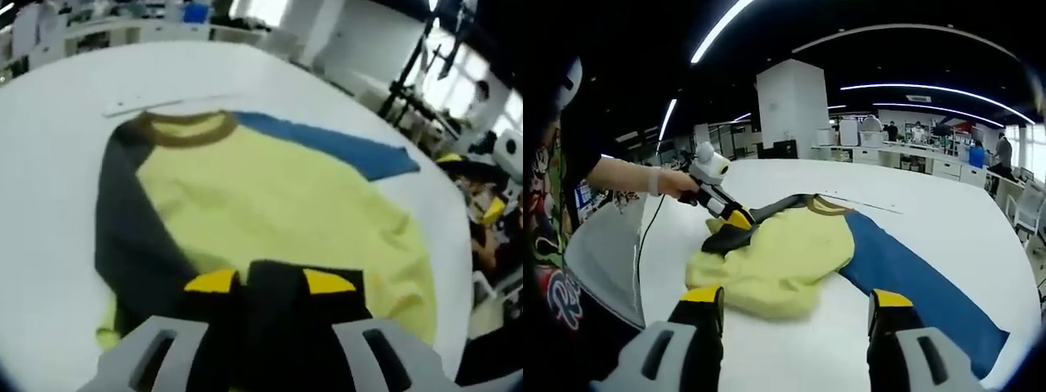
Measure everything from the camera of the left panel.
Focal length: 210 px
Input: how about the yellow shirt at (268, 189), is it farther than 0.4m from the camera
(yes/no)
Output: No
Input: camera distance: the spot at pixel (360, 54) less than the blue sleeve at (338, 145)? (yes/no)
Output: No
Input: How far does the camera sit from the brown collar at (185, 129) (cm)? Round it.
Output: 23cm
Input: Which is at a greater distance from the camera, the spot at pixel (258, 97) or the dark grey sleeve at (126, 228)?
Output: The spot at pixel (258, 97)
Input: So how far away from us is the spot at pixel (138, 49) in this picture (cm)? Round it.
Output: 48cm
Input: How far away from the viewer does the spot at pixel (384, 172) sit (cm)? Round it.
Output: 31cm
